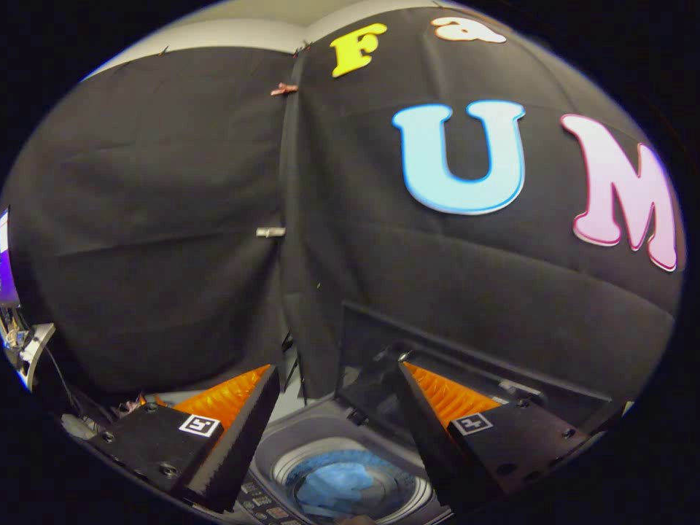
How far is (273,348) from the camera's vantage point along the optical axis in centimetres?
104.0

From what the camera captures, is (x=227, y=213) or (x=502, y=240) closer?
(x=502, y=240)

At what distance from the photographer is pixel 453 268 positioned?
20.17 inches

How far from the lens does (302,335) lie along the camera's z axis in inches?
38.68

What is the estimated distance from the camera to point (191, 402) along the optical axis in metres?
0.076

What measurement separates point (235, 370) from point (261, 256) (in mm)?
648

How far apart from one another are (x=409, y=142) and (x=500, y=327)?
0.552m

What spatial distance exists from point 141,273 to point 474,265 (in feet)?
3.173

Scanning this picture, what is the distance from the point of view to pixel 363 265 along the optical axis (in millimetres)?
711

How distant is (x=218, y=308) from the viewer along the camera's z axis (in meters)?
0.802

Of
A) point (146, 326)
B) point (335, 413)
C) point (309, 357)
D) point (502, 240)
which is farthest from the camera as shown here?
point (309, 357)

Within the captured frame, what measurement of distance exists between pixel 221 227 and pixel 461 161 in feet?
2.482

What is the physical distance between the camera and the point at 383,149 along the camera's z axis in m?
0.585

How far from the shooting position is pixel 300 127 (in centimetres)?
76.0

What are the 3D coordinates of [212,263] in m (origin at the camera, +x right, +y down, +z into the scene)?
(-0.485, 0.000, 0.747)

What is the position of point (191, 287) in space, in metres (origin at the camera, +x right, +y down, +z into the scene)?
(-0.562, 0.097, 0.711)

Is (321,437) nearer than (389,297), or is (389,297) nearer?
(321,437)
